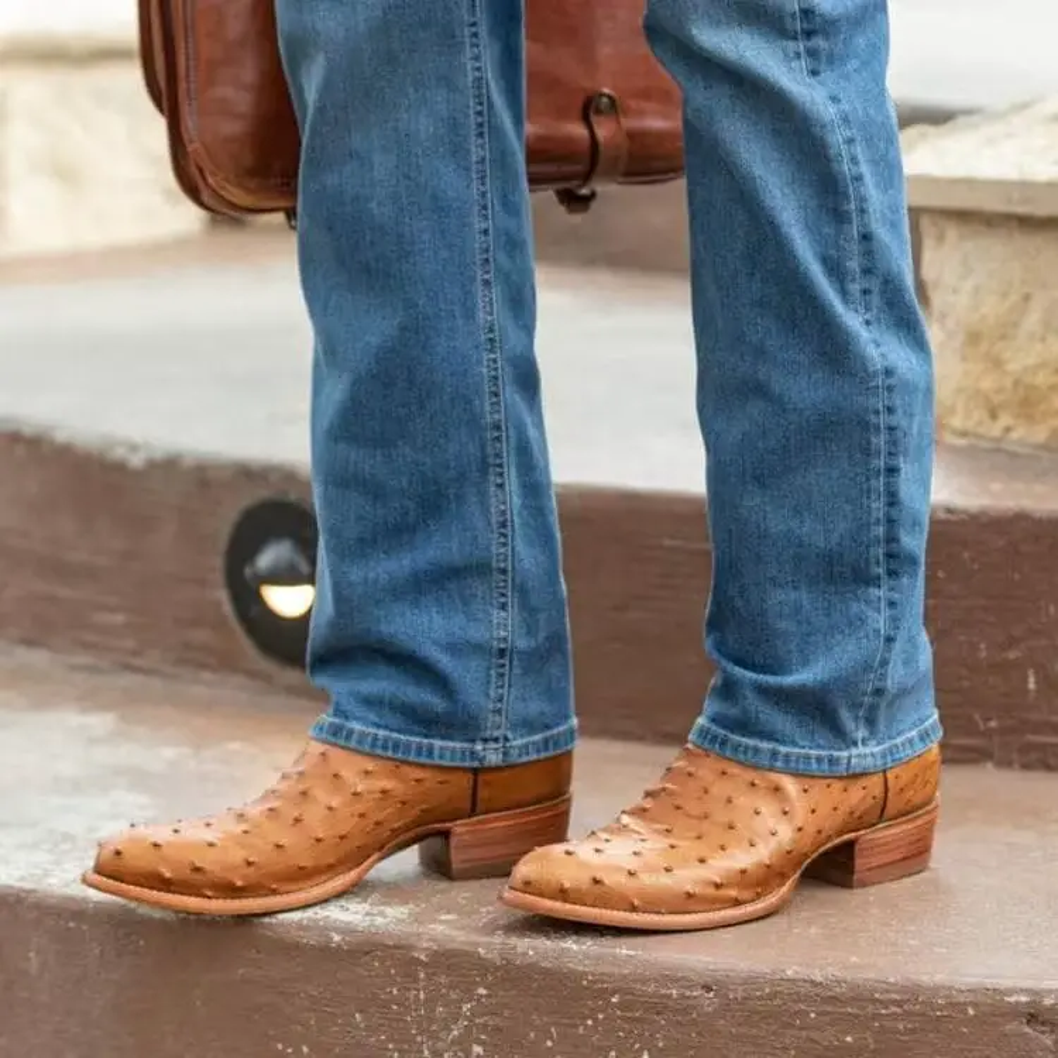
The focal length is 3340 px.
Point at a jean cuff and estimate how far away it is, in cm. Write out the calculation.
Location: (442, 748)
Edges: (312, 737), (569, 751)
Size in the image = sqrt((569 - 312)^2 + (751 - 737)^2) = 257 px
True size: about 15.2 cm
Distance = focal length * true size / size in the image = 3340 * 15.2 / 257 = 197.5 cm
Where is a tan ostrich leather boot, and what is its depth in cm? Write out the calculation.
Location: (339, 831)
Edges: (85, 878), (567, 793)
Size in the image = sqrt((567 - 85)^2 + (878 - 793)^2) = 489 px
True size: about 28.8 cm
Distance = focal length * true size / size in the image = 3340 * 28.8 / 489 = 196.7 cm
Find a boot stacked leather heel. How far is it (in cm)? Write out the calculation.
Location: (494, 841)
Edges: (423, 865), (569, 817)
Size in the image = sqrt((569 - 423)^2 + (865 - 817)^2) = 154 px
True size: about 9.3 cm
Distance = focal length * true size / size in the image = 3340 * 9.3 / 154 = 201.7 cm
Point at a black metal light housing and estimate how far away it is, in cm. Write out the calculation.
Location: (274, 577)
Edges: (270, 500), (277, 660)
Size in the image = sqrt((277 - 270)^2 + (660 - 500)^2) = 160 px
True size: about 12.0 cm
Distance = focal length * true size / size in the image = 3340 * 12.0 / 160 = 250.5 cm
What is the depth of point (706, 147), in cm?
187.5
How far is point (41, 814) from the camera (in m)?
2.208
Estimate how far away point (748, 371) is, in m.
1.887
